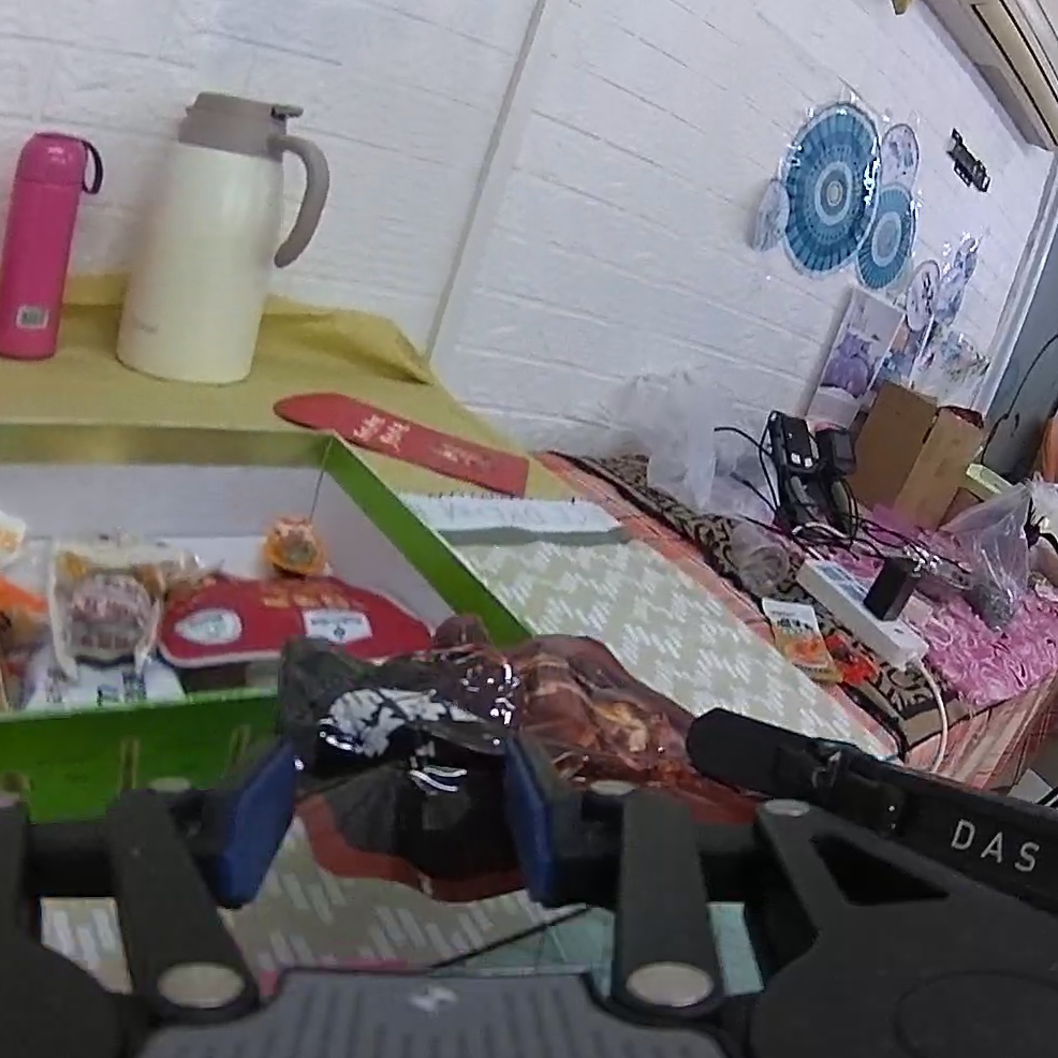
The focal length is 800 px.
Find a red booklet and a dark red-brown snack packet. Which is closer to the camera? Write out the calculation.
Red booklet: at (415, 441), depth: about 69.3 cm
Dark red-brown snack packet: at (469, 715), depth: about 17.2 cm
Comparison: 17.2 < 69.3
Answer: dark red-brown snack packet
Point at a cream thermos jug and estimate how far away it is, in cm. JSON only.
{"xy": [211, 243], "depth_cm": 62.6}
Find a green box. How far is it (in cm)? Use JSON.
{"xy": [29, 758], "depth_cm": 20.7}
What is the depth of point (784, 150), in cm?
104.2
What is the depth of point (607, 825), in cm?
10.2
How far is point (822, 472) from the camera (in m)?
1.205
